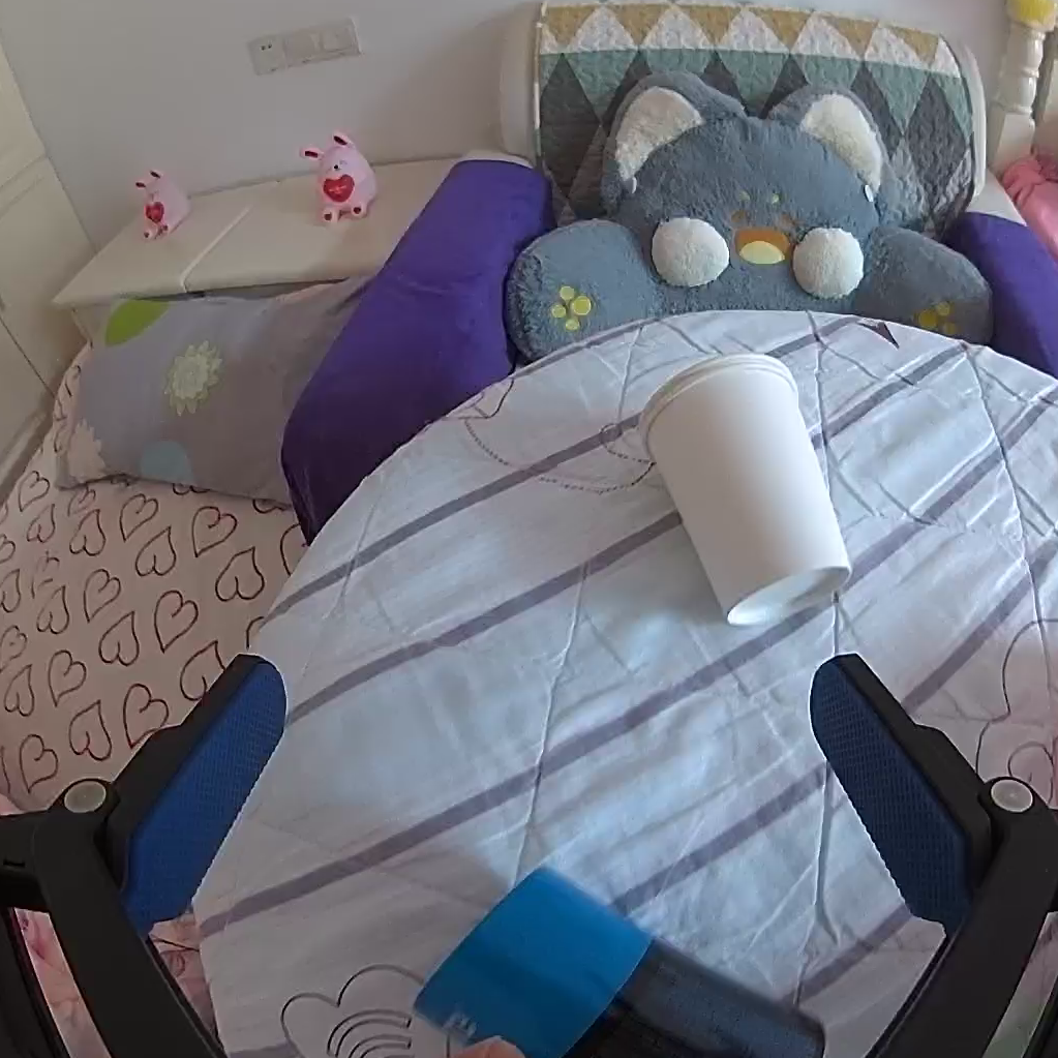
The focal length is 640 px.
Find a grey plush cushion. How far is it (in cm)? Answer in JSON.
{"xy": [748, 251], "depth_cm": 73.7}
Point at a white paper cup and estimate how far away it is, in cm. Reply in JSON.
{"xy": [744, 489], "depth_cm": 23.1}
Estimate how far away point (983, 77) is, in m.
0.743
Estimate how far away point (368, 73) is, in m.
1.025
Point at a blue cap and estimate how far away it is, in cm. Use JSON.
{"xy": [541, 969], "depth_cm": 13.0}
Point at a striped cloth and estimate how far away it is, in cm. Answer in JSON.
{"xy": [515, 705], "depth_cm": 23.8}
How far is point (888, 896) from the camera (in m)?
0.170
